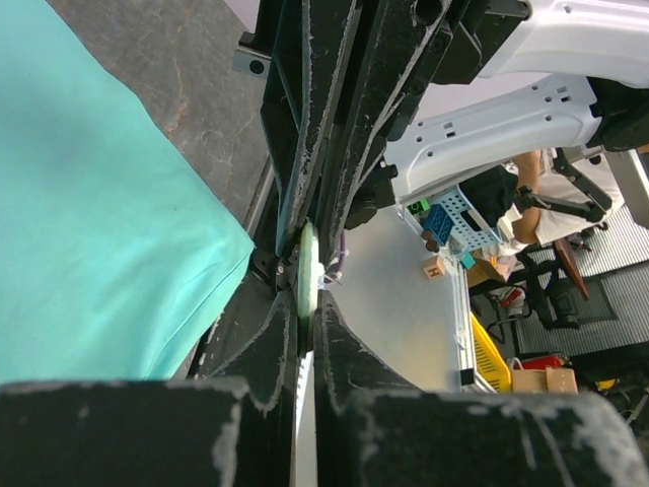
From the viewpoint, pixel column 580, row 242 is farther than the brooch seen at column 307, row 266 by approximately 161.7 in.
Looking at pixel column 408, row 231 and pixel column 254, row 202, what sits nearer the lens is pixel column 254, row 202.
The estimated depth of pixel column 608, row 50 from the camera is 12.3 in.
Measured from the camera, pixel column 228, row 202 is 18.2 in away.
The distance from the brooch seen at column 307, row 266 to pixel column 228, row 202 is 14.1 in.
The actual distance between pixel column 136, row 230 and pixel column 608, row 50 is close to 14.9 in.
